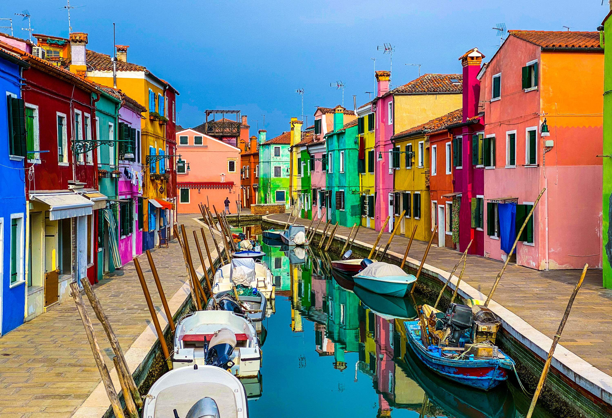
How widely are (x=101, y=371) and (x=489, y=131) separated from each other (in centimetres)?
1917

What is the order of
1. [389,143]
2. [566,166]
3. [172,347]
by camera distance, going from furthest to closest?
1. [389,143]
2. [566,166]
3. [172,347]

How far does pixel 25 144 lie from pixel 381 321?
37.4 ft

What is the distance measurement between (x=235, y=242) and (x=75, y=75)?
2026 centimetres

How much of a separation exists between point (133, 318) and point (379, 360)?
5998 millimetres

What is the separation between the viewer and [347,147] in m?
42.8

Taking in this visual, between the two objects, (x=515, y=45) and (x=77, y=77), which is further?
(x=515, y=45)

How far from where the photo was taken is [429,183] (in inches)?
1201

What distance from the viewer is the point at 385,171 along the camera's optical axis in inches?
1475

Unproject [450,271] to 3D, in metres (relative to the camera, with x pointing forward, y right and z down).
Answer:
(20.14, 4.87, 2.09)

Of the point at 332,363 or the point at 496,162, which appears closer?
the point at 332,363

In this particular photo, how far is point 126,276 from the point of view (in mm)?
20422

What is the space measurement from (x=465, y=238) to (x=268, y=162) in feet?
136

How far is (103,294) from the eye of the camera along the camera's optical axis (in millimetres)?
16688

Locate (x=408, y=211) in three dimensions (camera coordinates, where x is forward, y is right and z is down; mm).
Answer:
(33594, 5753, 120)

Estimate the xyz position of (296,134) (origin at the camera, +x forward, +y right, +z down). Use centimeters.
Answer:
(5791, -90, -724)

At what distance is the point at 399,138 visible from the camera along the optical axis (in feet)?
113

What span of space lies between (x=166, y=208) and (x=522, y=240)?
16731 mm

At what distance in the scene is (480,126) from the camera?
78.6ft

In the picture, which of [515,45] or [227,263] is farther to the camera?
[227,263]

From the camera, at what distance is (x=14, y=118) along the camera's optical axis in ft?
40.8

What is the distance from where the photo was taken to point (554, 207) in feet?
64.4

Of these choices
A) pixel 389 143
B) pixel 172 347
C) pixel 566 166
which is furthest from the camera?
pixel 389 143
